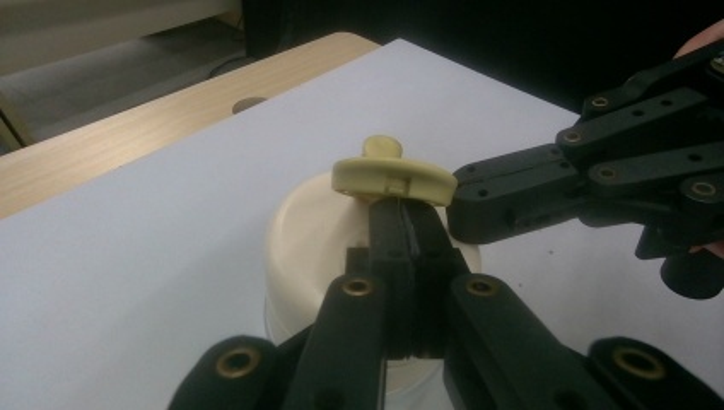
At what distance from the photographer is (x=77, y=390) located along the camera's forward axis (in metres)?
0.19

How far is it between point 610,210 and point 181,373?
0.21 m

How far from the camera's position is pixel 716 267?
0.16m

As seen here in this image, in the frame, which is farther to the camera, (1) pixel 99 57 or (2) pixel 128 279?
(1) pixel 99 57

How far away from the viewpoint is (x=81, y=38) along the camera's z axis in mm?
1228

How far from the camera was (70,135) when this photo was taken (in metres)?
0.35

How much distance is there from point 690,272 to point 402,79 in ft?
1.17

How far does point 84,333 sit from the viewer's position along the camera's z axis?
0.21 metres

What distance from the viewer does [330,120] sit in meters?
0.38

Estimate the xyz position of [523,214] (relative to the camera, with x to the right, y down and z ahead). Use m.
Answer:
(0.050, 0.003, 0.116)

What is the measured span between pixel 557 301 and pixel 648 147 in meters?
0.17

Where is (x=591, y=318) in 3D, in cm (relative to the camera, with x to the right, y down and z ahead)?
(15.7, 7.8, 25.2)

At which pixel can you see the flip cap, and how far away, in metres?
(393, 176), 0.092 metres

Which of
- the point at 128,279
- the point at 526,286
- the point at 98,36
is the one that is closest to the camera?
the point at 128,279

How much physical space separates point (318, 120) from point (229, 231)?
0.522 ft

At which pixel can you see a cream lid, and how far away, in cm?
(309, 231), 12.8 cm

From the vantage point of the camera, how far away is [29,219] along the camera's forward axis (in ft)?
0.83

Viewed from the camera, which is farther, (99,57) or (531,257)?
(99,57)

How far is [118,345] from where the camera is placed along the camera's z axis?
205mm
